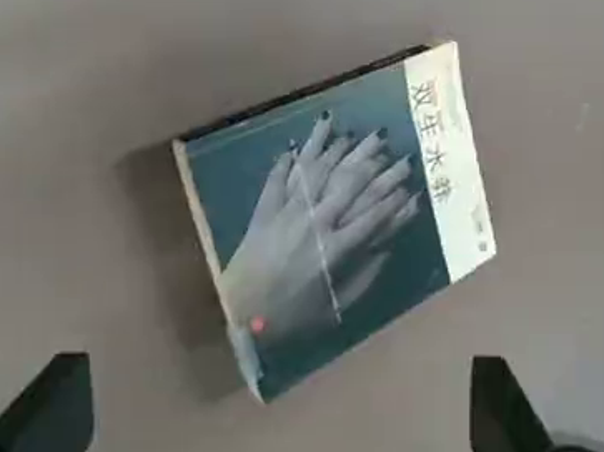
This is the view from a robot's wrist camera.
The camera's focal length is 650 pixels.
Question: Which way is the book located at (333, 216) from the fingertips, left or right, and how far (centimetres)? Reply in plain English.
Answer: Roughly 1.3 cm to the right for the book located at (333, 216).

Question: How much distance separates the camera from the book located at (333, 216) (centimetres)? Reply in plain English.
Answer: The depth is 39.5 cm.

